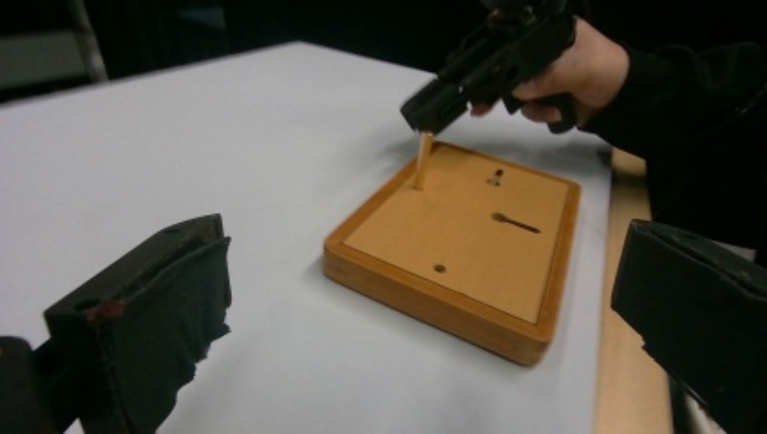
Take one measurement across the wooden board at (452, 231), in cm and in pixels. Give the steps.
Real size ≈ 11.7 cm
Edges: (372, 197), (563, 280)
Size in pixels = √((563 − 372)² + (280 − 197)²) = 208 px
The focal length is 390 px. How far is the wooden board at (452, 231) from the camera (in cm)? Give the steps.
Depth = focal length × real size ÷ size in pixels = 390 × 11.7 ÷ 208 = 21.9 cm
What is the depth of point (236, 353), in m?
0.17
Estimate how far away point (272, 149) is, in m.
0.33
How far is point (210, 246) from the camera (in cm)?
7.8
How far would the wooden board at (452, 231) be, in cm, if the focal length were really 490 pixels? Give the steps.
Depth = focal length × real size ÷ size in pixels = 490 × 11.7 ÷ 208 = 27.6 cm
